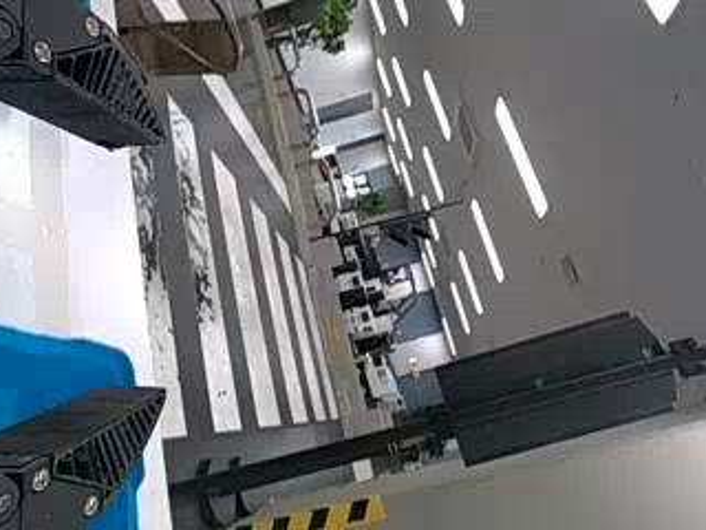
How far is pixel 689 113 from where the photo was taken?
2.407 meters

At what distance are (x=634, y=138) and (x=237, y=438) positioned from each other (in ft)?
9.757

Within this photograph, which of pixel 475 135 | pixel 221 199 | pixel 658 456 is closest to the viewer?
pixel 658 456

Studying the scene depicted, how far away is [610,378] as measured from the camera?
4.935 ft

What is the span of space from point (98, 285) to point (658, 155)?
3022 mm

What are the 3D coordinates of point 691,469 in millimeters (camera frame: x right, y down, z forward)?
(1417, 857, 2055)

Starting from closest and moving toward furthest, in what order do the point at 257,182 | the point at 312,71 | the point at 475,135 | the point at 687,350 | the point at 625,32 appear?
the point at 687,350, the point at 625,32, the point at 257,182, the point at 475,135, the point at 312,71

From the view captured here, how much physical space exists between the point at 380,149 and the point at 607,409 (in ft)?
21.462

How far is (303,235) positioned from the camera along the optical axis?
7.137 metres

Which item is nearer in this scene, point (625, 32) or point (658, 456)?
point (658, 456)

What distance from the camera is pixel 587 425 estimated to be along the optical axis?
5.250 feet

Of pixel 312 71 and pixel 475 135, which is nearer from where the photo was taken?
pixel 475 135

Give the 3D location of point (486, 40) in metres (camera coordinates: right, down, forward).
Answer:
(1.335, -2.254, 4.838)

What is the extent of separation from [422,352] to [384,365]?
849mm

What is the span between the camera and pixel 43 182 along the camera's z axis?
0.504m

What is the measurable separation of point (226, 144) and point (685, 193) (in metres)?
3.572

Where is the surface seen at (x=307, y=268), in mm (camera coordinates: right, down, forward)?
(-684, 49, 7148)

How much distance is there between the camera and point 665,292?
3010 millimetres

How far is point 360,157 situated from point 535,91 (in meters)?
3.880

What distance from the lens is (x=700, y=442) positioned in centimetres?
208.1

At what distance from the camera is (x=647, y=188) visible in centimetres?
291.6

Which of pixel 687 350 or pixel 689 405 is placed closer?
pixel 687 350

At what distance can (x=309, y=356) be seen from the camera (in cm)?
549.8
